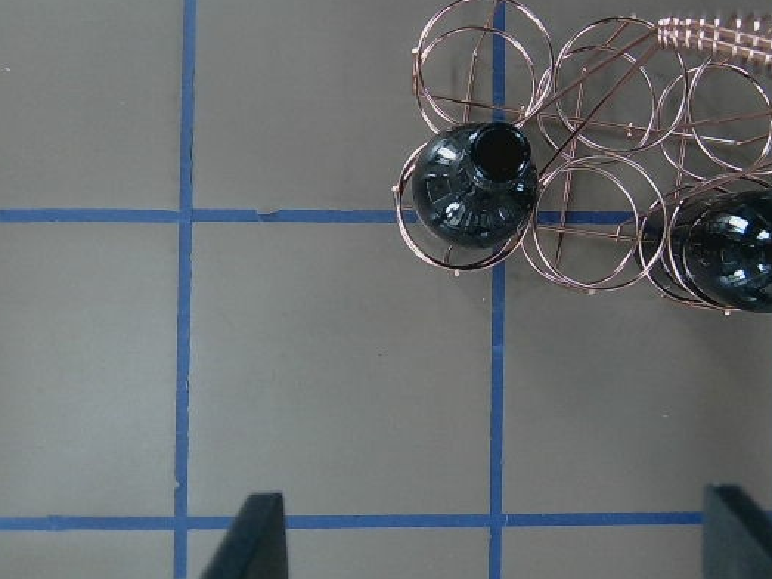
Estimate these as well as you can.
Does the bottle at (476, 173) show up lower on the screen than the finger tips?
No.
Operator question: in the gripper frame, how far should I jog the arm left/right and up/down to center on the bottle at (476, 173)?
It's 3mm to the right and 79mm up in the gripper's frame.
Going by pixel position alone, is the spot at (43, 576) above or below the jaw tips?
The spot at (43, 576) appears below the jaw tips in the photo.
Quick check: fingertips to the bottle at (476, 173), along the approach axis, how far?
About 133mm, forward only.
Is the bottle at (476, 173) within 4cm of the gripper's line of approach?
No.
